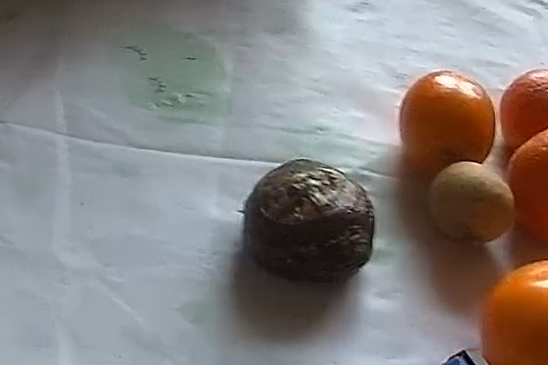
Which is smaller in the real world: the small tan fruit at pixel column 467, row 200 or the dark mottled fruit at pixel column 303, row 218?
(A) the small tan fruit
(B) the dark mottled fruit
A

Is the small tan fruit at pixel column 467, row 200 to the left or right of the dark mottled fruit at pixel column 303, row 218 in the image?
(A) left
(B) right
B

